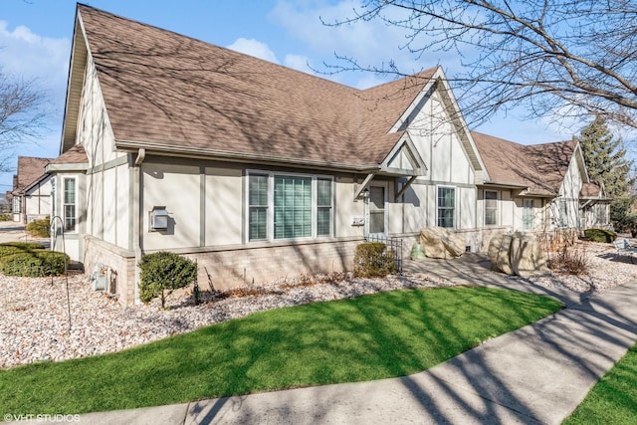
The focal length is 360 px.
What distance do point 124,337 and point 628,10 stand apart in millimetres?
8937

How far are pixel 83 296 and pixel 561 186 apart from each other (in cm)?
2566

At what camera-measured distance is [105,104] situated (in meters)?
7.82

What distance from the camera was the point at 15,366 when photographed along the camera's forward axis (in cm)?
490

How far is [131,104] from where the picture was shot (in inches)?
325

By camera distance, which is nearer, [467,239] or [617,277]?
[617,277]

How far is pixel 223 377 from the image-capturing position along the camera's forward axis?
14.6ft

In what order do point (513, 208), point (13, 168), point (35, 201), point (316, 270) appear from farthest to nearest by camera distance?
point (35, 201) > point (13, 168) > point (513, 208) > point (316, 270)

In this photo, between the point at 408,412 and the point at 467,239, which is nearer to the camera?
the point at 408,412

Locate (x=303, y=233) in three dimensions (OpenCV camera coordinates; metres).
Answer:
(-0.46, 0.62, 10.65)

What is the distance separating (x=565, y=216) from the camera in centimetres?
2402

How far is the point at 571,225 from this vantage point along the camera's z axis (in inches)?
966

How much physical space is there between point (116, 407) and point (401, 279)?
26.4ft

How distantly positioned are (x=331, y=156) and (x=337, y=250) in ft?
9.71

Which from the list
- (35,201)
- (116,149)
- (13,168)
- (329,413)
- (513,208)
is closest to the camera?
(329,413)

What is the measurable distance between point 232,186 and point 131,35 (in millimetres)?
6006

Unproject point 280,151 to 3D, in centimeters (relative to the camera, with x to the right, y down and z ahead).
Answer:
(-106, -167, 982)

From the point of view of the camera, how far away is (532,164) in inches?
953

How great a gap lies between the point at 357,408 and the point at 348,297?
467 centimetres

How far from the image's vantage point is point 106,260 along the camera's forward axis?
9258mm

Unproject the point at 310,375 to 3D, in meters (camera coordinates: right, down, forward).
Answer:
(-0.11, 2.06, 4.51)

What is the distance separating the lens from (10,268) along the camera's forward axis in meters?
10.9

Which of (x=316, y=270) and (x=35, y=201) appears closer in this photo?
(x=316, y=270)
